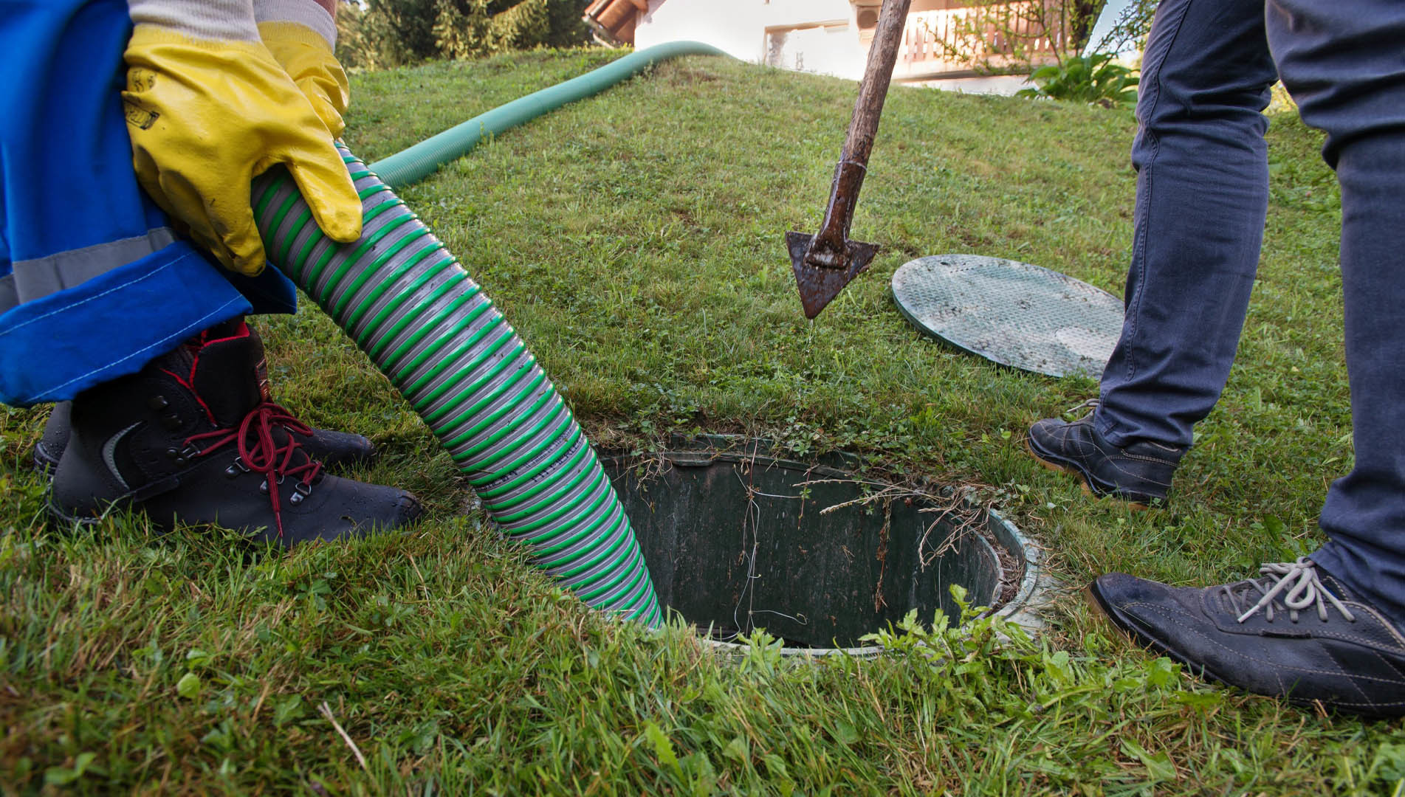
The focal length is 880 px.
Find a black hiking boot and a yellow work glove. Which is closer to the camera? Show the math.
Black hiking boot: pixel (210, 454), depth ≈ 75.2 cm
Yellow work glove: pixel (227, 139), depth ≈ 64.6 cm
Comparison: 64.6 < 75.2
Answer: yellow work glove
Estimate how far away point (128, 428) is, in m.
0.710
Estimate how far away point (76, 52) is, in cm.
65.3
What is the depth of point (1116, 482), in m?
0.968
